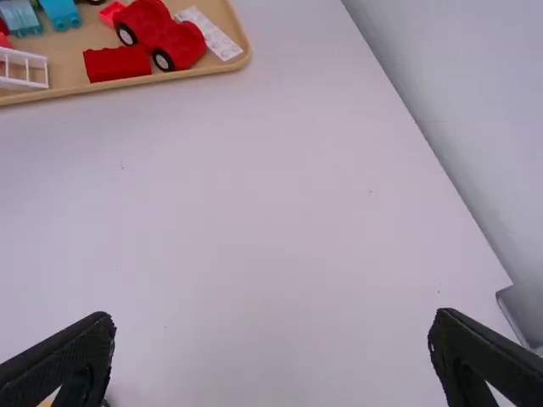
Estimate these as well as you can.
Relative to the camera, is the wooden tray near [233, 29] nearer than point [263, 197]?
no
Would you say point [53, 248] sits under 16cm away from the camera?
no
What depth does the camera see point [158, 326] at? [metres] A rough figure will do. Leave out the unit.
0.27
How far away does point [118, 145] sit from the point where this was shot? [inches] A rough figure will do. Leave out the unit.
13
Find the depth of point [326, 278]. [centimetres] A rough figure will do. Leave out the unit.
31
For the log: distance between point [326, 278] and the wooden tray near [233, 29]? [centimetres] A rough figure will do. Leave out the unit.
33
